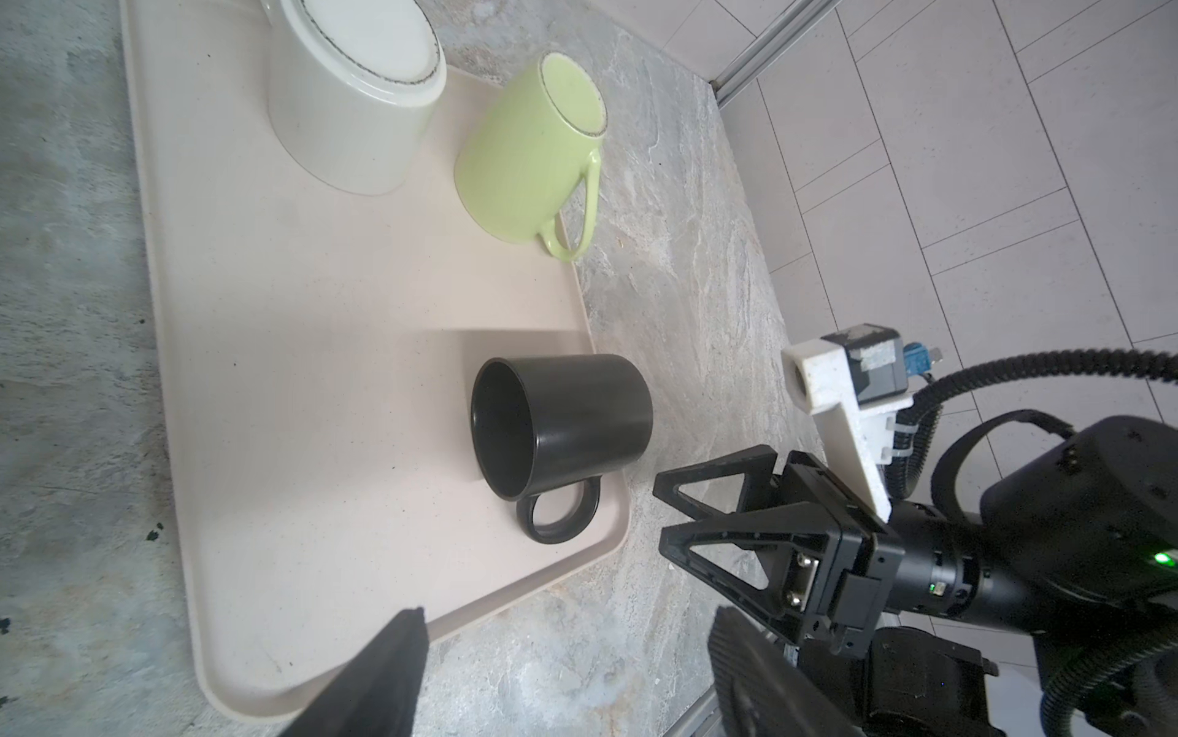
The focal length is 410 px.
(1) In photo terms, if a rope tied to the white mug at <358, 59> is pulled leftwards, does the white mug at <358, 59> move away from the centre or toward the centre?
Solution: Away from the centre
(2) For the beige rounded plastic tray at <337, 305> to come late in a sideways sweep across the picture, which side should the sweep start on, left or right?
Solution: Right
(3) After rotating this photo by 360 degrees, is the black mug at <562, 413> to the left or right of the white mug at <358, 59>?
Solution: Right
